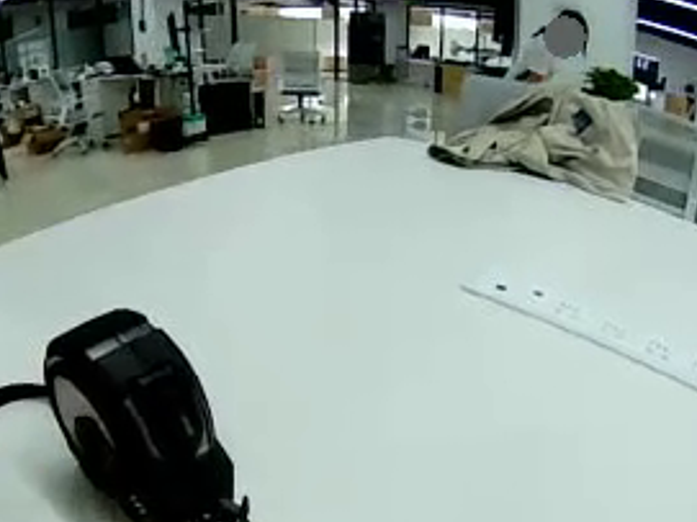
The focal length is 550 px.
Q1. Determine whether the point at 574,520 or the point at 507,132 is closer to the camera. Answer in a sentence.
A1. When the point at 574,520 and the point at 507,132 are compared by distance to the camera, the closer is the point at 574,520.

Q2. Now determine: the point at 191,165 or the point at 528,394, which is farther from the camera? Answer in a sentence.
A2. In this photo, of the point at 191,165 and the point at 528,394, the more distant one is the point at 191,165.

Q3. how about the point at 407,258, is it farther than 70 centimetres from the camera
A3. No.

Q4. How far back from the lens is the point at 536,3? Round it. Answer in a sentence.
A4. The point at 536,3 has a depth from the camera of 507 centimetres.

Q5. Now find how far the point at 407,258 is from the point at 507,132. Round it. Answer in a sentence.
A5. The Euclidean distance from the point at 507,132 to the point at 407,258 measures 67 centimetres.

